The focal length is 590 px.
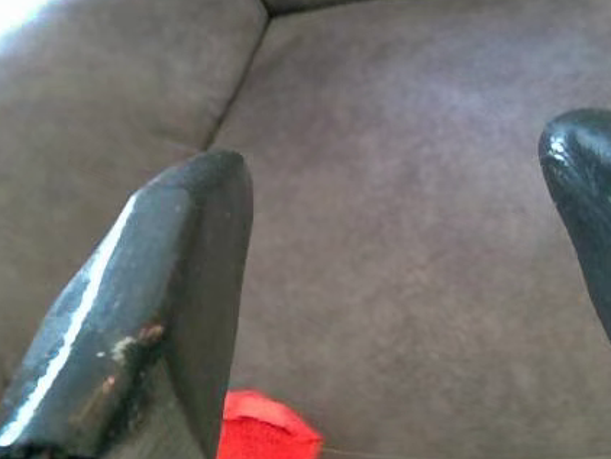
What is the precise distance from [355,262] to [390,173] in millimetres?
85

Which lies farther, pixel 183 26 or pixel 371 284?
pixel 183 26

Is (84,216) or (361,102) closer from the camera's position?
(84,216)

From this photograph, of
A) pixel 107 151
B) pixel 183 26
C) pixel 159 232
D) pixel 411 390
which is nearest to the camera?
pixel 159 232

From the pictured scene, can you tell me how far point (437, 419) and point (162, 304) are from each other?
1.228 feet

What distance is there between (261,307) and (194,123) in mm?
208

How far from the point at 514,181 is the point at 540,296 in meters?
0.094

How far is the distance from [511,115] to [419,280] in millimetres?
175

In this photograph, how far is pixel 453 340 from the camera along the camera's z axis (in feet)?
1.314

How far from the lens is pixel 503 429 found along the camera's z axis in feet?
1.280

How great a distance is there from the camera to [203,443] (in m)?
0.075

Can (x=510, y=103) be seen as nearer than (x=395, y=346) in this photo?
No

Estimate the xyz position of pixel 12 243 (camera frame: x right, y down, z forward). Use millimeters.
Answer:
(-203, 9, 420)

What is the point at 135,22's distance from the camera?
22.55 inches

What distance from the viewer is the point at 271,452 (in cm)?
32.7

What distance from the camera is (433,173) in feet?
1.519

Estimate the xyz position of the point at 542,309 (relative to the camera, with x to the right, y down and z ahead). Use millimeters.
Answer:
(161, 54, 392)

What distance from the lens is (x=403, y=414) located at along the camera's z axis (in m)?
0.407

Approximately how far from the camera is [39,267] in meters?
0.423

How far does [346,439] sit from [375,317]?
0.288ft

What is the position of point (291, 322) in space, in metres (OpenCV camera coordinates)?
(-0.010, 0.068, 0.439)

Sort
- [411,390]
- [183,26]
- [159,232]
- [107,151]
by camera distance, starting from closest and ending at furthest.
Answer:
[159,232], [411,390], [107,151], [183,26]

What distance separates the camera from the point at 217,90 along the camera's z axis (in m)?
0.601
